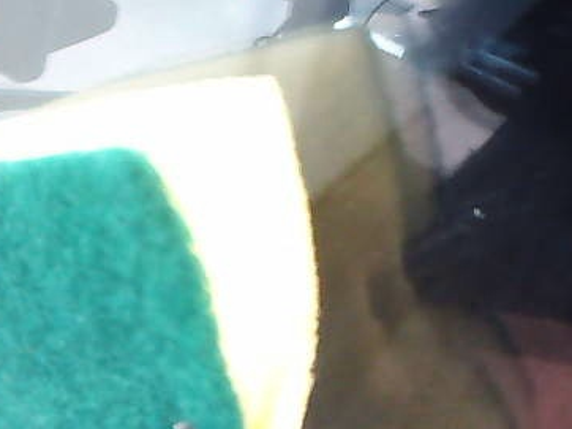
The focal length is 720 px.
I need to know if the surface at [373, 364] is closer than 50cm to the camera.
Answer: No.
Can you tell me which is farther away, the surface at [520, 304] or the surface at [536, 420]?
Answer: surface at [520, 304]
Give me the depth of the surface at [384, 349]. I need it in centimetres. Digits only.
Answer: 66.9
The surface at [451, 285] and the surface at [343, 377]: which of them is farther from the lens?
Answer: surface at [451, 285]
camera to the surface at [394, 298] distance pls
I need it in centimetres. Digits only.
Answer: 72.2
